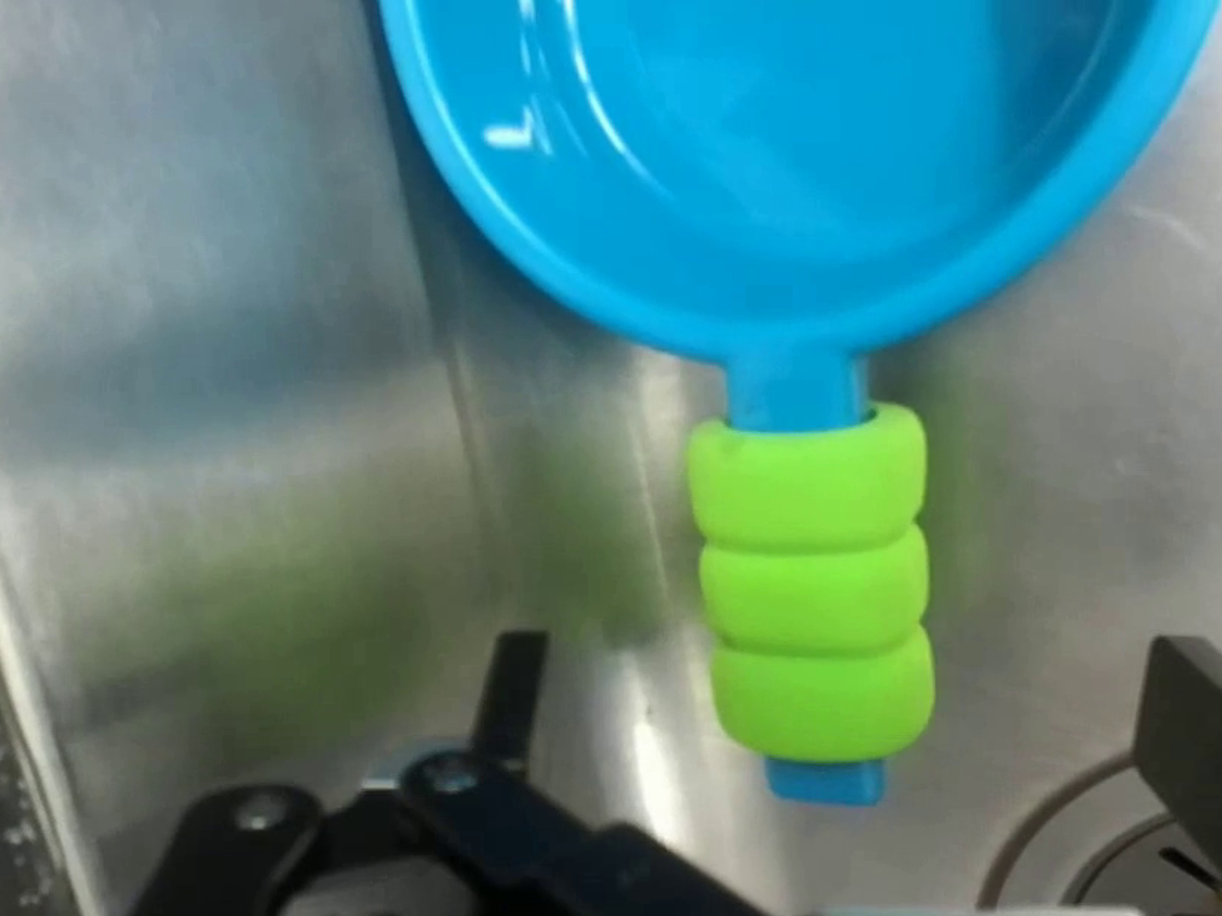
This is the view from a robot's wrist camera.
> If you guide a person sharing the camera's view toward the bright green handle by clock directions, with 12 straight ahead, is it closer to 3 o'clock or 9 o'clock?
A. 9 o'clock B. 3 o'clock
B. 3 o'clock
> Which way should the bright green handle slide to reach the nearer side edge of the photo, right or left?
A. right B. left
A. right
